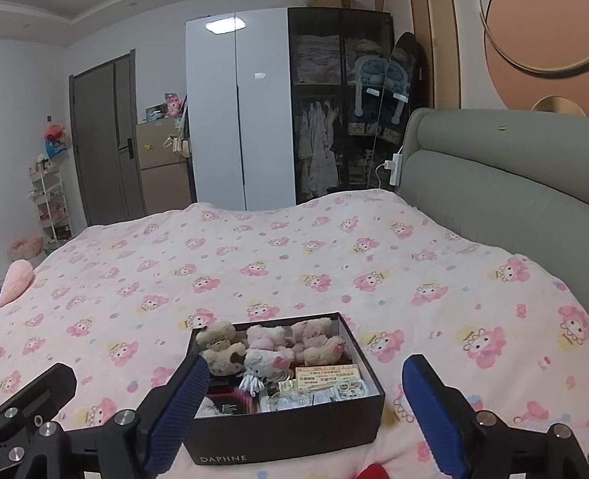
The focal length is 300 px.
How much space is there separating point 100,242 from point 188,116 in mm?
1240

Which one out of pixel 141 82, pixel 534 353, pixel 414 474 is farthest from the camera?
pixel 141 82

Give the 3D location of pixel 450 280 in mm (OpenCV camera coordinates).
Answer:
(349, 85, 594)

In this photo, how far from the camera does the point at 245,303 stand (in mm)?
758

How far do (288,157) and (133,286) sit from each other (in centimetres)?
158.1

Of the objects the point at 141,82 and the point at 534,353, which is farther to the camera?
the point at 141,82

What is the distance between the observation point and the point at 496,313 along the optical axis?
42.6 centimetres

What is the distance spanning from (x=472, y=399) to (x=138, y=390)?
590 millimetres

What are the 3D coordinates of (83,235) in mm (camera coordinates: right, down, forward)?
(-1207, -63, 1387)

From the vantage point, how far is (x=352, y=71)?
1.993 metres

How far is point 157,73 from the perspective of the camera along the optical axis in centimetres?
223.4

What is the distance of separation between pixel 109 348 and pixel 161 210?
1968 millimetres

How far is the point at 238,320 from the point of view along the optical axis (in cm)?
69.3

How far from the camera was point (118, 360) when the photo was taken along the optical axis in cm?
54.5

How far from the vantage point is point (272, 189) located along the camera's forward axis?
2241 mm

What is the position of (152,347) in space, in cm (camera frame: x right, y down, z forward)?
(-32.9, 23.6, 58.9)

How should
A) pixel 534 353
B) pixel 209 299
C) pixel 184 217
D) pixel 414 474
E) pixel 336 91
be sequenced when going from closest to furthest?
pixel 414 474 < pixel 534 353 < pixel 209 299 < pixel 184 217 < pixel 336 91

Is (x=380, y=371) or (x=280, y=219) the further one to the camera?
(x=280, y=219)

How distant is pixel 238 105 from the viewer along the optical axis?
6.628 ft

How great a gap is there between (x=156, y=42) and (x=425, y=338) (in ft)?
10.135

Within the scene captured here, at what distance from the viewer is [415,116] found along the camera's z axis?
4.601 feet

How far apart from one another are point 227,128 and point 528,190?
1972mm
